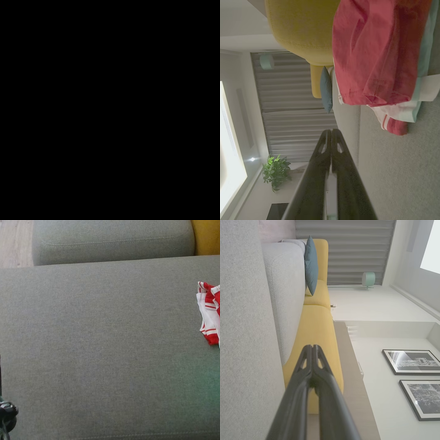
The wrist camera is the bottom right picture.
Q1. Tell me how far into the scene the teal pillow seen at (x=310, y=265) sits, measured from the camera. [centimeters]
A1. Looks like 160 cm.

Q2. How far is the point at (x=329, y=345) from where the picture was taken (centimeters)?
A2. It's 110 cm away.

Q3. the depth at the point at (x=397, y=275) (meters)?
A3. Roughly 3.70 m from the viewpoint.

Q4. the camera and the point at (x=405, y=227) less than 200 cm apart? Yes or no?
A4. no

